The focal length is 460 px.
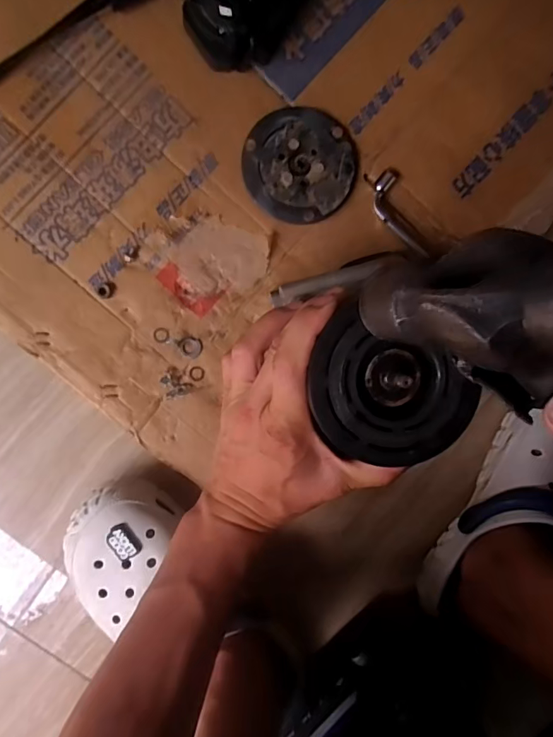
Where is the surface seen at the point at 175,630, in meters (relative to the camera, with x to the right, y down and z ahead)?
(-0.053, 0.138, 0.241)

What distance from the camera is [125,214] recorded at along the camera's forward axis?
40.8 cm

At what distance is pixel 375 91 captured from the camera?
1.384 ft

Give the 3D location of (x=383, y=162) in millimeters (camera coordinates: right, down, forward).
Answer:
(100, -193, 428)

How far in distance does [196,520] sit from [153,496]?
127 millimetres

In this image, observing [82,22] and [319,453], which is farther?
[82,22]

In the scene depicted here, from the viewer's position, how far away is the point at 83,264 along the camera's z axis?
406 mm

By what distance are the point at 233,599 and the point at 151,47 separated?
440 millimetres

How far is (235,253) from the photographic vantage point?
42.3 cm

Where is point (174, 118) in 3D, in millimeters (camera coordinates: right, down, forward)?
(-91, -223, 406)

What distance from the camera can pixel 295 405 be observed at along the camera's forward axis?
26.2 cm

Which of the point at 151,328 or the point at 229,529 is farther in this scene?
the point at 151,328

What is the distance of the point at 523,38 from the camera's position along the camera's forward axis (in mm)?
424

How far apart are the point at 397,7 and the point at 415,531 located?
1.676 ft

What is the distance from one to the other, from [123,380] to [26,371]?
3.54 inches

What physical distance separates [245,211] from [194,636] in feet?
1.10

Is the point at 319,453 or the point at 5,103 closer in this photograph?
the point at 319,453

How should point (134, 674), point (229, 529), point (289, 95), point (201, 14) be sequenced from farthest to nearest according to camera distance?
point (289, 95) > point (201, 14) > point (229, 529) > point (134, 674)

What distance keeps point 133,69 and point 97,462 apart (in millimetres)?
353

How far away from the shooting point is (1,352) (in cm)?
41.2

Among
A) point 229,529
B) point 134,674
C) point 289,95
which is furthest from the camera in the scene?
point 289,95

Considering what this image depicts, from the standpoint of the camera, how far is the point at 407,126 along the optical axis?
1.396ft

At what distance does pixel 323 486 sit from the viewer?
0.29m
